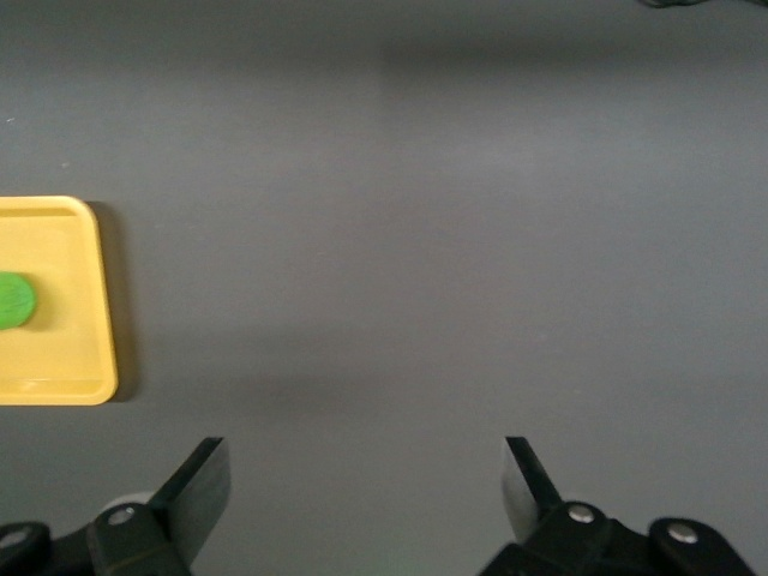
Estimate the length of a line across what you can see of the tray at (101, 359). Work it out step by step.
True span: about 27.1 cm
Opposite edges: (59, 196), (59, 405)
Span in pixels = 405 - 196 = 209 px
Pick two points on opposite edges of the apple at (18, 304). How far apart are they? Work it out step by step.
True span: about 6.7 cm
Opposite edges: (18, 274), (18, 327)
Span in pixels = 327 - 274 = 53 px
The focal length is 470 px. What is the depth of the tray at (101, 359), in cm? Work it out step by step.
Depth = focal length * true span / span in pixels = 470 * 27.1 / 209 = 60.9 cm
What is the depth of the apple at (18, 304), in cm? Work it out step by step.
Depth = focal length * true span / span in pixels = 470 * 6.7 / 53 = 59.4 cm
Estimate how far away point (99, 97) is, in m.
0.550
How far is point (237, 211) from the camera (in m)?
0.565
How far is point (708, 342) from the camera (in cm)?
56.2
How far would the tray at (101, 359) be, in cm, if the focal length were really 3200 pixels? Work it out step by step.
Depth = focal length * true span / span in pixels = 3200 * 27.1 / 209 = 414.9 cm
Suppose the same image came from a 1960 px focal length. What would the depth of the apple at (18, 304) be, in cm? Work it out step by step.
Depth = focal length * true span / span in pixels = 1960 * 6.7 / 53 = 247.8 cm
